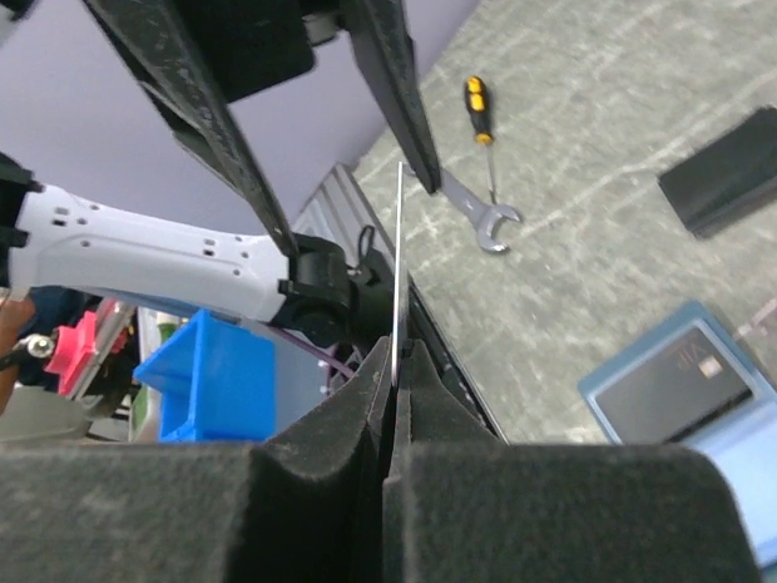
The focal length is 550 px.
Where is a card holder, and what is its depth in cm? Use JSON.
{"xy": [761, 162], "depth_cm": 36.2}
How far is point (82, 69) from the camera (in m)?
0.589
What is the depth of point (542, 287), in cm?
46.9
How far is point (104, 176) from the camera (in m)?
0.672
